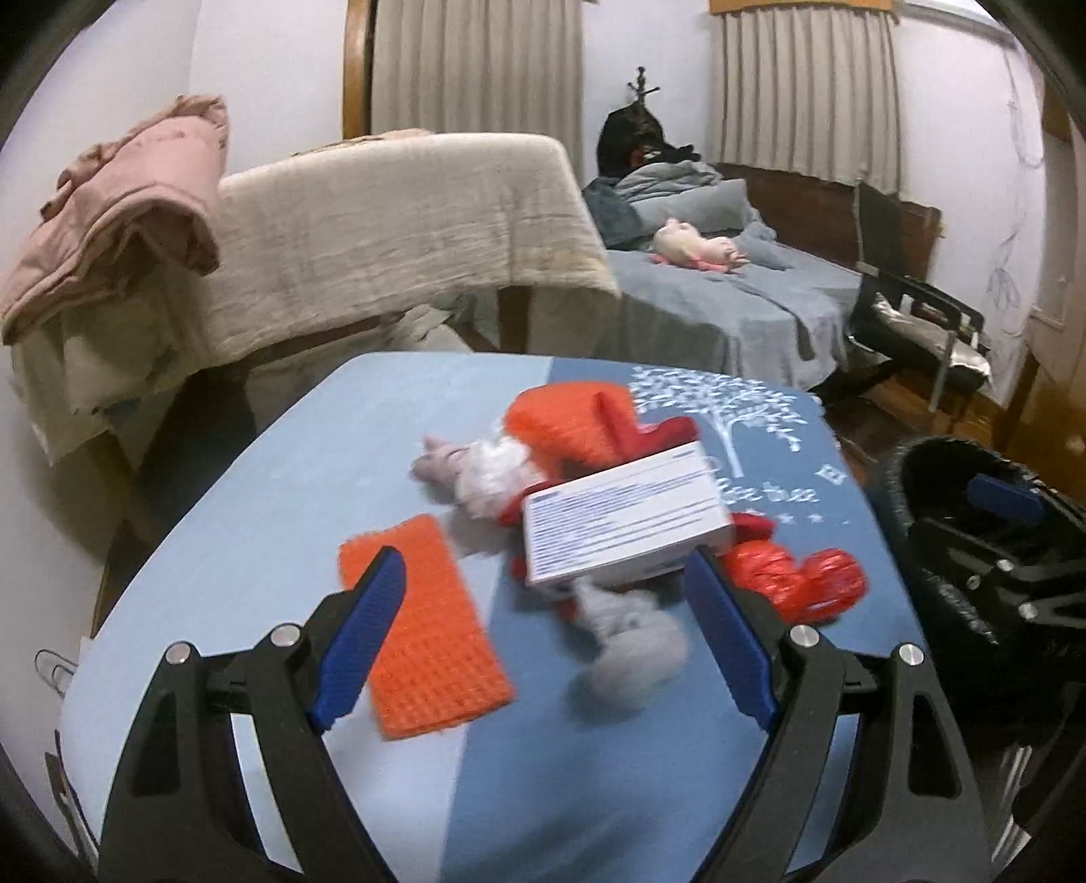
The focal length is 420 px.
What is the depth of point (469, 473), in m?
0.23
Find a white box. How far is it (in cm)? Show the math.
Position in the image: (631, 522)
Endpoints: (526, 556), (717, 495)
Size in pixels = √((717 - 526)² + (556 - 495)²) = 201 px
True size ≈ 10.1 cm
Depth = focal length × true size / size in pixels = 420 × 10.1 / 201 = 21.1 cm
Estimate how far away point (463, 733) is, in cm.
15.5
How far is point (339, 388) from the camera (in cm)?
42.9
